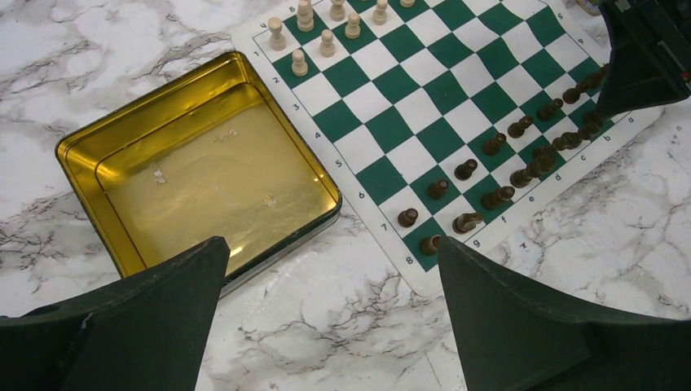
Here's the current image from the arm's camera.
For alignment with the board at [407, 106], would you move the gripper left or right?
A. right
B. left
A
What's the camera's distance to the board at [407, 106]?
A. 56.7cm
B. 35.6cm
B
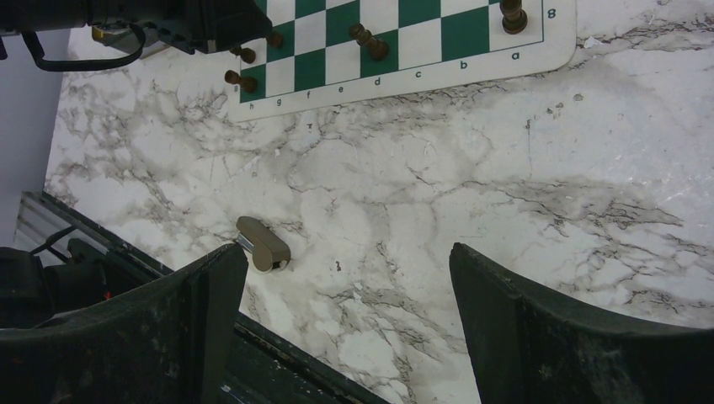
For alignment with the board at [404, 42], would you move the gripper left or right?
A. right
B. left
A
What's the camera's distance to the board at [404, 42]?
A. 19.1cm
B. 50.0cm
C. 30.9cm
C
